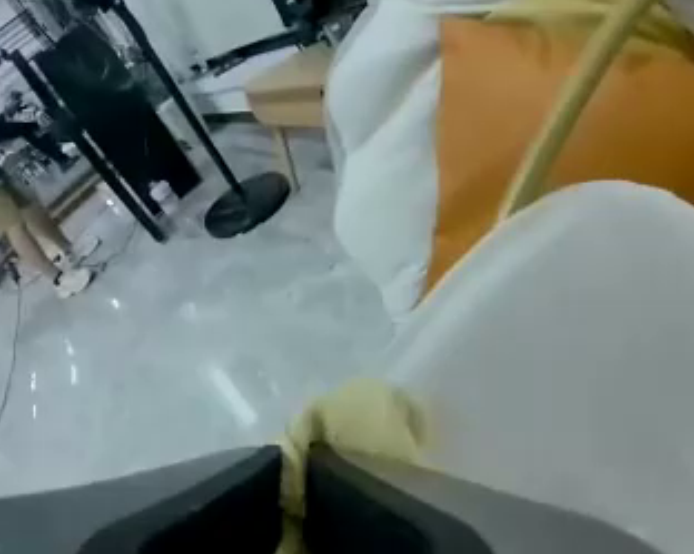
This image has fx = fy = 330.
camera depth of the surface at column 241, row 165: 1.888m
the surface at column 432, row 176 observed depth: 0.405m
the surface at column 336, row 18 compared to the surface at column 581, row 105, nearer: The surface at column 581, row 105
